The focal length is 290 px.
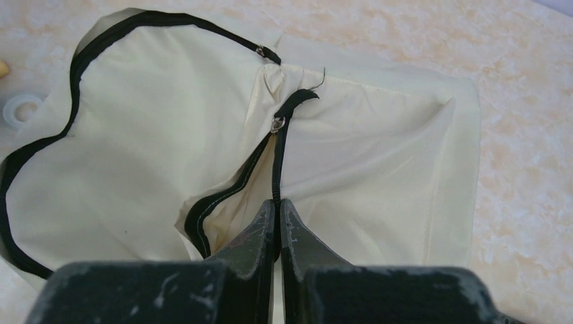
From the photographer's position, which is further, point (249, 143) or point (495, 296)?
point (495, 296)

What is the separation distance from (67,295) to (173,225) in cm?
24.5

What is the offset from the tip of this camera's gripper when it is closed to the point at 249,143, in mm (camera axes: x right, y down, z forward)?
(-30, -39, 118)

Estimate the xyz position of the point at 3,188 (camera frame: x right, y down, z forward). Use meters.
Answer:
(-0.213, 0.019, 0.218)

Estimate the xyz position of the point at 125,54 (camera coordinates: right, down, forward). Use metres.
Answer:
(-0.156, -0.106, 0.280)

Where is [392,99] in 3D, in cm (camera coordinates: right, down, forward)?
(9.8, -6.0, 27.0)

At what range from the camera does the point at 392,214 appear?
0.262 meters

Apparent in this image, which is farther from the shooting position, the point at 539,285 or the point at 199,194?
the point at 539,285

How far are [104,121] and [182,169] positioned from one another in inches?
3.52

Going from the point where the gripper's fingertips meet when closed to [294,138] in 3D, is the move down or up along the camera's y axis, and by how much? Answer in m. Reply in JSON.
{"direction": "up", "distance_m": 0.043}

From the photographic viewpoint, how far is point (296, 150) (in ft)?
0.862

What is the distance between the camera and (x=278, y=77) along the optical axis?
26.9 centimetres

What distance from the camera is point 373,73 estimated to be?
278 millimetres

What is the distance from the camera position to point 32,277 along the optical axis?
20.8 cm

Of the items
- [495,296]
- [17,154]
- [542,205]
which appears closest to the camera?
[17,154]

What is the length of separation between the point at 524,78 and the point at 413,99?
1.104 feet

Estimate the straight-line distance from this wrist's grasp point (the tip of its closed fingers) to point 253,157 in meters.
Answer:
0.116

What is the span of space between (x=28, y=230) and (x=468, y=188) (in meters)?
0.365

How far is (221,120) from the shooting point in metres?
0.280

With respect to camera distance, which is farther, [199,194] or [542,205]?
[542,205]

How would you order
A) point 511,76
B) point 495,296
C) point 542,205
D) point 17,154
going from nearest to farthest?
1. point 17,154
2. point 495,296
3. point 542,205
4. point 511,76

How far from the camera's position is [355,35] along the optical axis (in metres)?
0.426

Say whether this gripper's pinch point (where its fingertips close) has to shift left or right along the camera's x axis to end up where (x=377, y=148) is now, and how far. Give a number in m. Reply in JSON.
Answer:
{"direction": "right", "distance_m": 0.086}

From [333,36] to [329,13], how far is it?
0.039m

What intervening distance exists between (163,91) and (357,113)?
19.0 centimetres

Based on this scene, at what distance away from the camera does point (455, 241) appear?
0.258 metres

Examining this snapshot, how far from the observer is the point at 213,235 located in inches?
9.97
